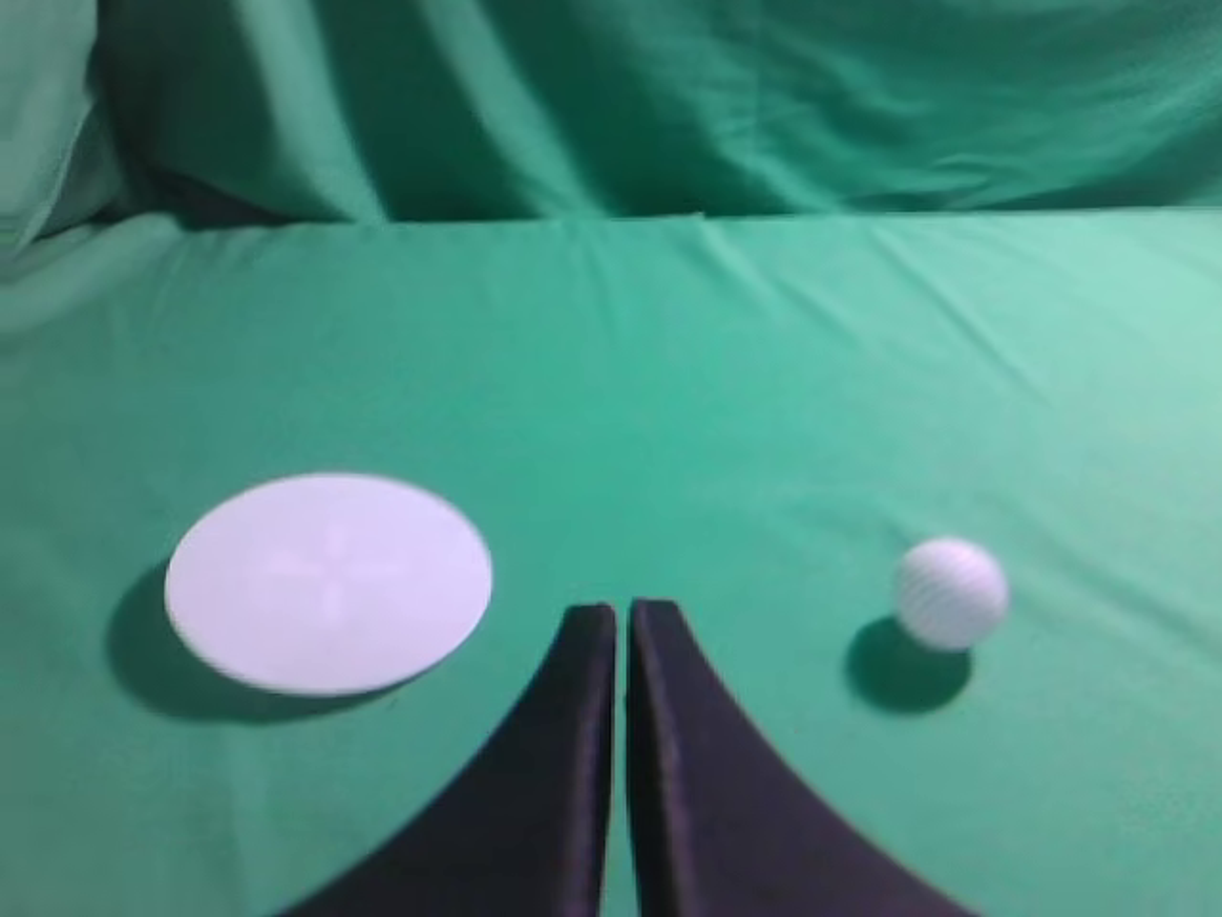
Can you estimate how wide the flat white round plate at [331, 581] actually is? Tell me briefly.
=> About 11.8 cm across.
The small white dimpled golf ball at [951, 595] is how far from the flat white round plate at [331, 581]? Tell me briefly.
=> roughly 22.8 cm
